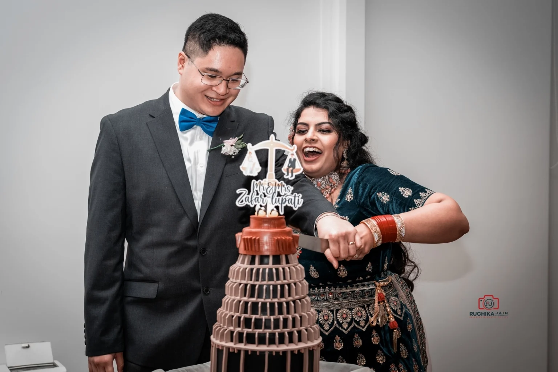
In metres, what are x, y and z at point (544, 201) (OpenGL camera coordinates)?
(1.89, -0.11, -3.78)

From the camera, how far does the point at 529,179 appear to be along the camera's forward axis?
12.3ft

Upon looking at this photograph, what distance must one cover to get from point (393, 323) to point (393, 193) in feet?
1.64

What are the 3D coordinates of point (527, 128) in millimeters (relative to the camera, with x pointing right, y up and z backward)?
(1759, 410, -3742)

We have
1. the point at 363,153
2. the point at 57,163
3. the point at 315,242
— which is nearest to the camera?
the point at 315,242

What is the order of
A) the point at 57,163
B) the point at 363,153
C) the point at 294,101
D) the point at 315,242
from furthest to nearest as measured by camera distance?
the point at 294,101, the point at 57,163, the point at 363,153, the point at 315,242

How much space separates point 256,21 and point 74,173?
140 cm

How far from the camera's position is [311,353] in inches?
51.7

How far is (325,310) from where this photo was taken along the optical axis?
2.03 meters

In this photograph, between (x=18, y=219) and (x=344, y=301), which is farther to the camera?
(x=18, y=219)

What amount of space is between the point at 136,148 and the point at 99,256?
0.41 metres

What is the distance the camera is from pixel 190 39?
1965 millimetres

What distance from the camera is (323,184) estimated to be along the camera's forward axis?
92.3 inches

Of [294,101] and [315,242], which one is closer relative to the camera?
[315,242]

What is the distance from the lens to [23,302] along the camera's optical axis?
2764 mm

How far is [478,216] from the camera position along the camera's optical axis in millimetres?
3725

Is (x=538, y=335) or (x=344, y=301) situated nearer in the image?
(x=344, y=301)

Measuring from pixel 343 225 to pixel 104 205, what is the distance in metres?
0.84

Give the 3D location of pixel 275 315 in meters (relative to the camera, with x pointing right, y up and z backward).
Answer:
(-0.01, -0.31, -1.27)

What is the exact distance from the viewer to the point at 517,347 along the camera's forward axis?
3785mm

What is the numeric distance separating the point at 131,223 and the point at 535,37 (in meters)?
3.13

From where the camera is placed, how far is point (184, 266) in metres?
1.88

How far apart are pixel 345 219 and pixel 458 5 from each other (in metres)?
2.23
